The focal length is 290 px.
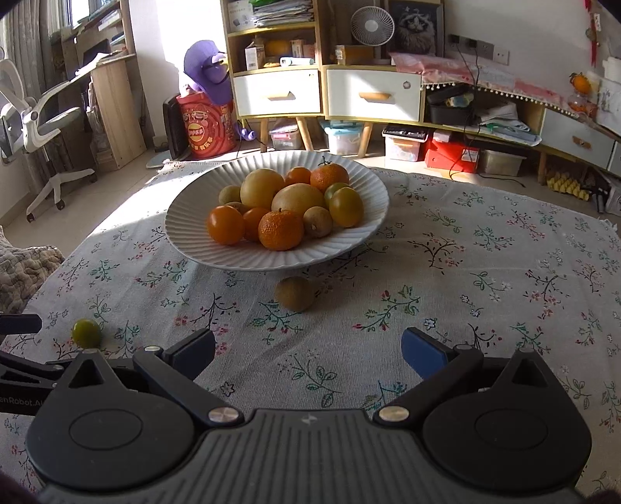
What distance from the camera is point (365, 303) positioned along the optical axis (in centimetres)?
20.6

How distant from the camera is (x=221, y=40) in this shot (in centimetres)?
102.4

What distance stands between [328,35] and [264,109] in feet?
1.35

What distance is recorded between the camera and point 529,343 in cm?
16.0

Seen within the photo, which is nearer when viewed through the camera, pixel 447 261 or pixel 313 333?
pixel 313 333

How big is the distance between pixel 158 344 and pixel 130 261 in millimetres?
117

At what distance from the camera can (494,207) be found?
0.29 m

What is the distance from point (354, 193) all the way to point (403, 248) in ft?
0.21

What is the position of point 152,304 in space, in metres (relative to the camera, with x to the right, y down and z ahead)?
(-0.129, 0.034, 0.214)

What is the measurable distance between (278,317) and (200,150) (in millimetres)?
1321

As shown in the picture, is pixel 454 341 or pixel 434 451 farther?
pixel 454 341

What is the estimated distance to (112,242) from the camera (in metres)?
0.29

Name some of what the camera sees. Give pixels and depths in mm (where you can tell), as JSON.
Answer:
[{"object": "kiwi", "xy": [295, 294], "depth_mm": 198}, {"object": "green fruit", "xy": [86, 332], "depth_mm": 174}, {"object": "plate", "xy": [272, 260]}]

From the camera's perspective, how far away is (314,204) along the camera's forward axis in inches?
9.64

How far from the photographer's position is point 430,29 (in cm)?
83.7

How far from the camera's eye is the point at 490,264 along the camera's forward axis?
0.733 feet

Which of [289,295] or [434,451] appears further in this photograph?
[289,295]

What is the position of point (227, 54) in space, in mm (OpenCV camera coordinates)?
(-325, -844, 912)
